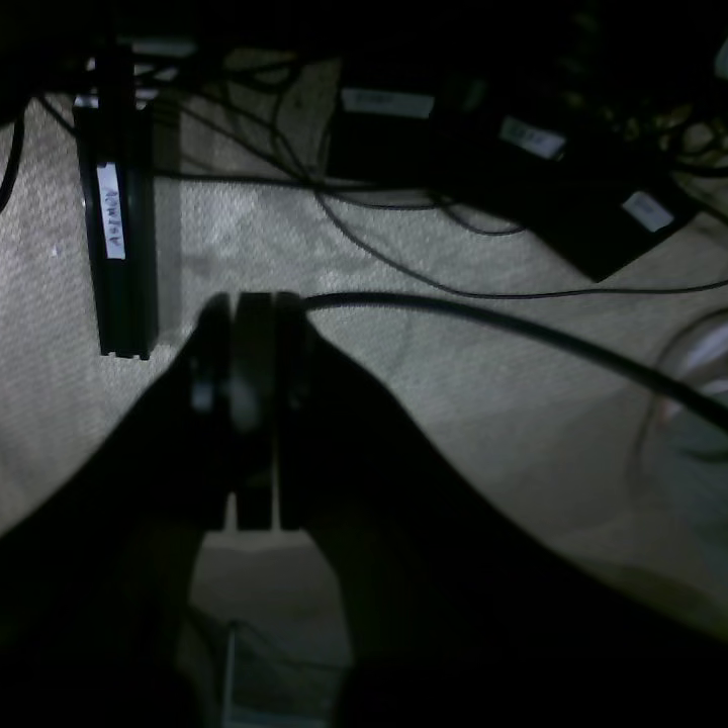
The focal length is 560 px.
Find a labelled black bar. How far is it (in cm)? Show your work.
Pixel: (114, 252)
Edges: (84, 205), (152, 203)
Apparent span = √((152 - 84)² + (205 - 203)²) = 68 px
Actual span ≈ 6.8 cm
Distance from the camera = focal length · actual span / apparent span = 560 · 6.8 / 68 = 56.0 cm
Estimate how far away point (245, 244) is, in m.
0.635
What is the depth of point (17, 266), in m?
0.639
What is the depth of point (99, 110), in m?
0.500
